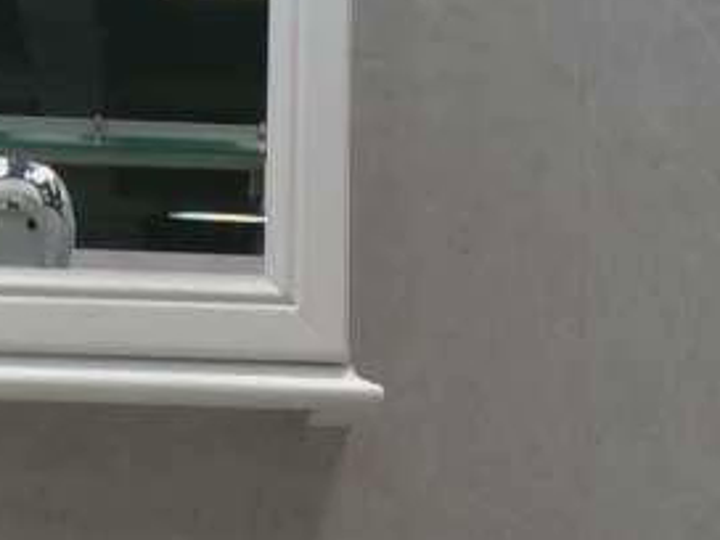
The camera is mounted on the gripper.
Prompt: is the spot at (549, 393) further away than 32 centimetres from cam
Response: Yes.

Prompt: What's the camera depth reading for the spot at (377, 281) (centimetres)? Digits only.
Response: 71.4

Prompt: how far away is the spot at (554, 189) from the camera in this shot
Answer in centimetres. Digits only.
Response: 75.1

